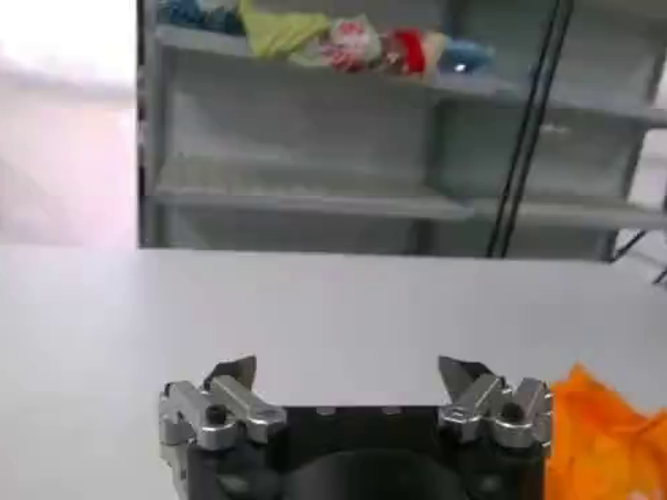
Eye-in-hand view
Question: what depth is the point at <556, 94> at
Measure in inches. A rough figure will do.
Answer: 48 inches

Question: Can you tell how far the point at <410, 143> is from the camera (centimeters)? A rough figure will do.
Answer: 162 centimeters

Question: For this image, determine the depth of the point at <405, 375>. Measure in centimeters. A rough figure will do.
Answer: 39 centimeters

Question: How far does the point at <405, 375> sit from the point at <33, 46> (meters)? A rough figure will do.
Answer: 1.64 meters

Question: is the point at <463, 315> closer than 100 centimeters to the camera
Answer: Yes

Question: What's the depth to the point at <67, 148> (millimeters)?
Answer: 1542 millimeters

